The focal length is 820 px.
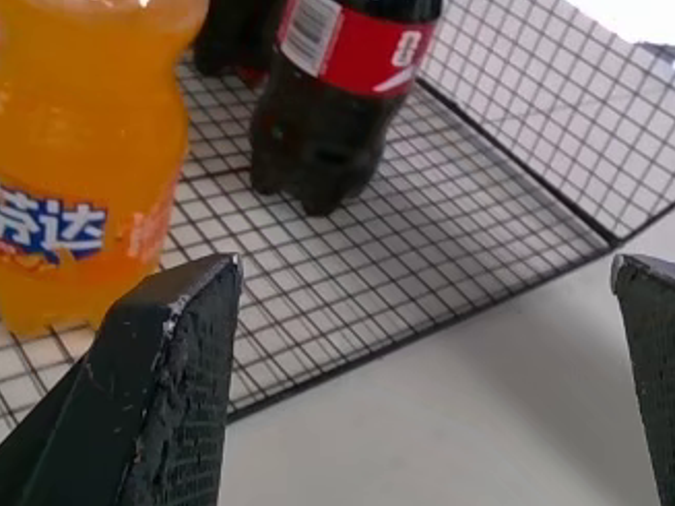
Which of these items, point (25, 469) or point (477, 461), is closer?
point (25, 469)

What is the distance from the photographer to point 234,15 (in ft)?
1.273

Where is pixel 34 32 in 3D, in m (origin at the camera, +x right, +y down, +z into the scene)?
(-0.076, -0.056, 0.202)

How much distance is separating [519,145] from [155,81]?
0.282 metres

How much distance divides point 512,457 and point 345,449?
6.2 centimetres

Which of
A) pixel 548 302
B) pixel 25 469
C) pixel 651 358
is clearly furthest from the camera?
pixel 548 302

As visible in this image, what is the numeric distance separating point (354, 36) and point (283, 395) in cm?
13.3

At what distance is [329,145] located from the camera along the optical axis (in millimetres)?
329

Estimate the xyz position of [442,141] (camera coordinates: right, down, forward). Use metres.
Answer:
(0.058, -0.062, 0.445)

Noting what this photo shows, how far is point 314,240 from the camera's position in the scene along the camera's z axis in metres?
0.344

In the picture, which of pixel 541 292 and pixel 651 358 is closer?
pixel 651 358

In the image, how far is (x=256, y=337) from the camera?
0.955ft

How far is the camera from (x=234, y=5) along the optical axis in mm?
384

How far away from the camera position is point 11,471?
6.7 centimetres

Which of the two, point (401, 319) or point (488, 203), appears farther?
point (488, 203)

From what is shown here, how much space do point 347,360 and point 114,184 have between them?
0.368 ft

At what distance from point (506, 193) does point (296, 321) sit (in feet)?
0.558

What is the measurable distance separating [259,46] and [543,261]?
17.5 centimetres

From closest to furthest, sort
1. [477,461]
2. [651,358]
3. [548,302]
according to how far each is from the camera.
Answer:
[651,358] → [477,461] → [548,302]

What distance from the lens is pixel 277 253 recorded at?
331 millimetres

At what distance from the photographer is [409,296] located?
1.102ft

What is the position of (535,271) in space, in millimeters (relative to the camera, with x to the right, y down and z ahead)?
(92, 8, 378)

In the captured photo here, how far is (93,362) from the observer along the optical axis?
7.3 cm
